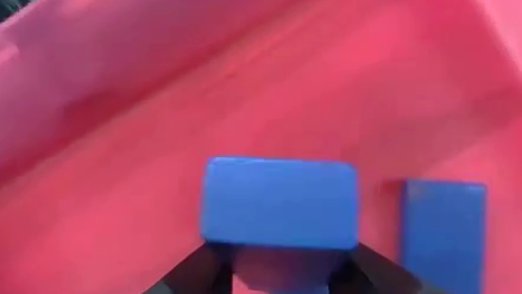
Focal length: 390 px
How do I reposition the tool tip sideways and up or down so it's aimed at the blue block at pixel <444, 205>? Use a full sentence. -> Lining up the fingers on the blue block at pixel <444, 205> means moving them 5.5cm right and 0.6cm up.
